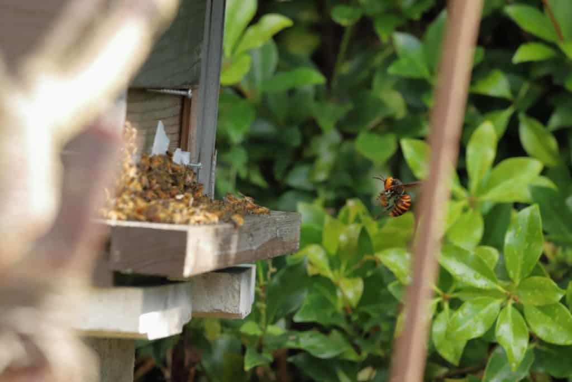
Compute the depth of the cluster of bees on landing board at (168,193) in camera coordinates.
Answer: 112.1 cm
